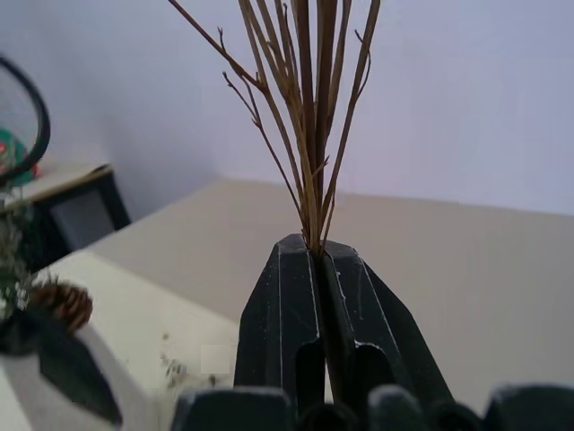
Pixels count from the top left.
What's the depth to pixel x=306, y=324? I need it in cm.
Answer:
6.2
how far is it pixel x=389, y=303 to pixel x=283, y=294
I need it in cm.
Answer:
2.0
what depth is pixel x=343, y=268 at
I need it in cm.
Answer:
7.4
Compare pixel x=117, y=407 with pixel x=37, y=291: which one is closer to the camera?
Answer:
pixel x=117, y=407
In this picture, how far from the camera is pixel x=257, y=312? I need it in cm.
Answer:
6.7
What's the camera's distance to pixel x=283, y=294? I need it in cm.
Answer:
6.7
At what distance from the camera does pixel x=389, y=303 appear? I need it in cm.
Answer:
6.7
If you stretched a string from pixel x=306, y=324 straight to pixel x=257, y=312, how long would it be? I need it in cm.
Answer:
1.0
